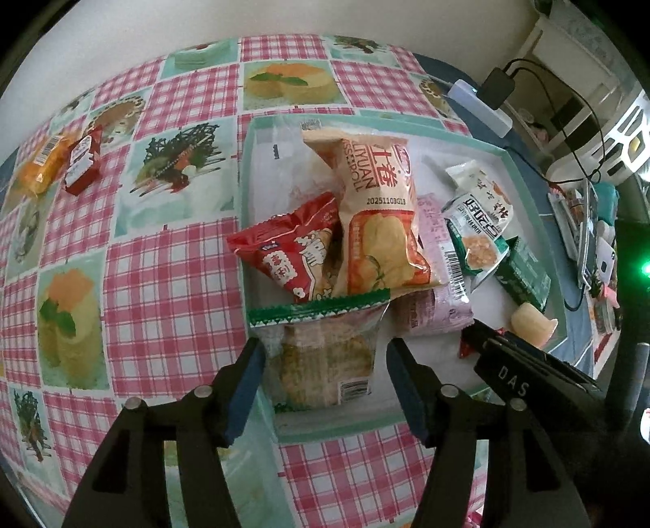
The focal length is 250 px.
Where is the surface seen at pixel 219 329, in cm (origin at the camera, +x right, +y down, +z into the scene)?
(-6.7, 3.2, 14.9)

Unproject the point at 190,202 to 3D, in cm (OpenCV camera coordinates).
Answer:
(-10.4, -5.9, 16.8)

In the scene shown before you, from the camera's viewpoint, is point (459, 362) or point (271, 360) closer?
point (271, 360)

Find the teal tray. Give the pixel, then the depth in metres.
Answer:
(504, 156), 0.216 metres

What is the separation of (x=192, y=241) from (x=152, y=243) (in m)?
0.035

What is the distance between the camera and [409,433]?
0.144 m

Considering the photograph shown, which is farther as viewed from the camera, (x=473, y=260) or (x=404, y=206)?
(x=473, y=260)

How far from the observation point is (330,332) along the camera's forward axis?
0.114m

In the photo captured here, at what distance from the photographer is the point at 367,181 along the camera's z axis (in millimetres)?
104

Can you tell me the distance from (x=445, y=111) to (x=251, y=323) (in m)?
0.350

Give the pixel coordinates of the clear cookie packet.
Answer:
[325, 358]

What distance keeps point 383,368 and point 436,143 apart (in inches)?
8.66

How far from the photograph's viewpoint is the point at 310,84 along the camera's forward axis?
0.225m

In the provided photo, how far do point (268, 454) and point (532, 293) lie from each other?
0.245 metres

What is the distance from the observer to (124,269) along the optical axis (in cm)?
14.6

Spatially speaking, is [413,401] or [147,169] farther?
[147,169]

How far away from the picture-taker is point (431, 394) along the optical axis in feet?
0.240

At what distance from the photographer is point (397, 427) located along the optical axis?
0.146m

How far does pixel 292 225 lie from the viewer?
13.0cm
